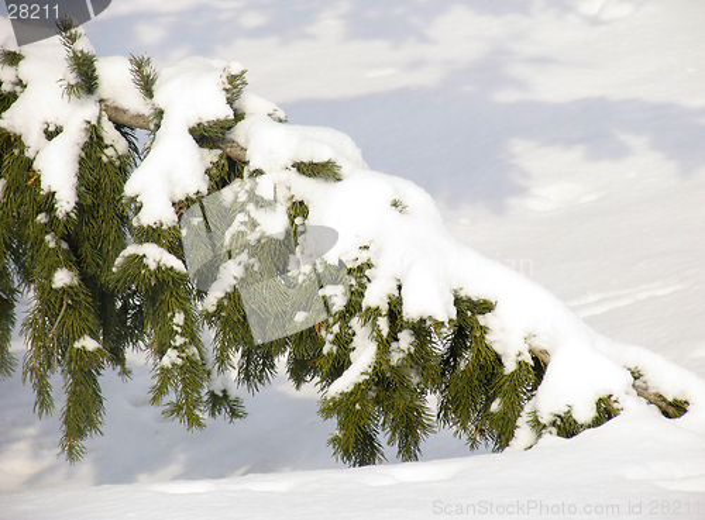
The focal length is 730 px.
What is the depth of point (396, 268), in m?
0.868
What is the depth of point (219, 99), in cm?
91.7
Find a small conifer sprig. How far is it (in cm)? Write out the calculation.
Location: (78, 61)
Opposite edges: (68, 17), (86, 95)
Span in pixels = sqrt((86 - 68)**2 + (95 - 17)**2) = 80 px
True span ~ 10.0 cm
Depth = focal length * true span / span in pixels = 730 * 10.0 / 80 = 91.2 cm
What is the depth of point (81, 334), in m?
0.948
